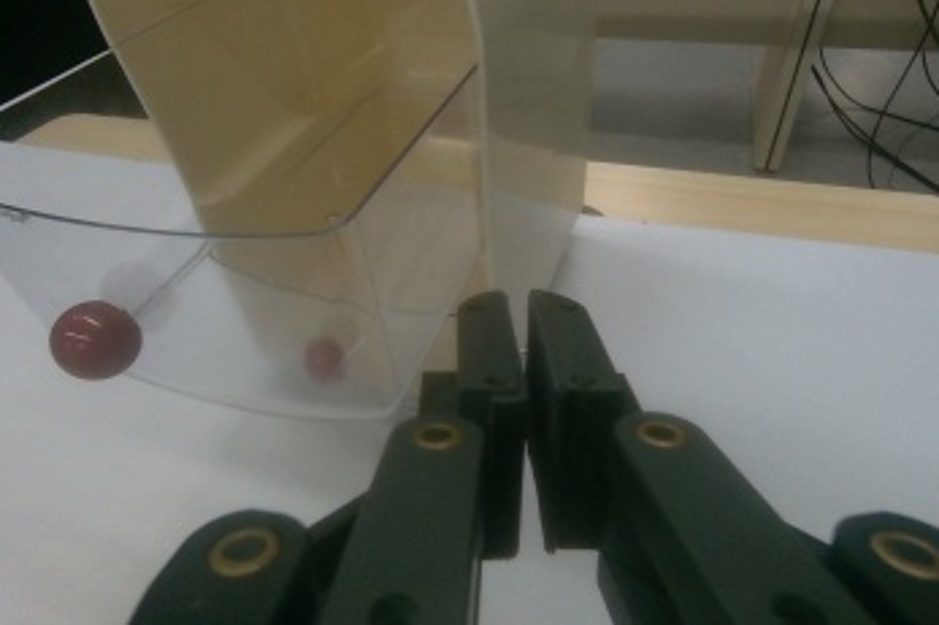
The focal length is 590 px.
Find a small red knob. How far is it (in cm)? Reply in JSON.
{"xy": [96, 334], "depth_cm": 12.2}
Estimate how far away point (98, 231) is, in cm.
11.1
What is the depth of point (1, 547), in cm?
24.5
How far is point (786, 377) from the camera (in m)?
0.272
